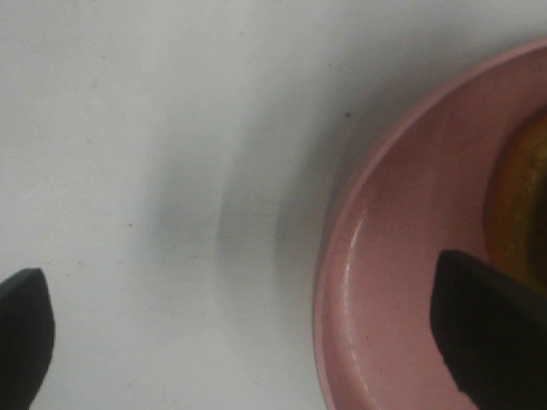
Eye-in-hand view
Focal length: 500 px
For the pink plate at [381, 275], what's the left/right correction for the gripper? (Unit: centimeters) Right 6.3 cm
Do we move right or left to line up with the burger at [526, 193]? Right
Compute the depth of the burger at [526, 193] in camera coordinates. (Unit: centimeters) 19.1 cm
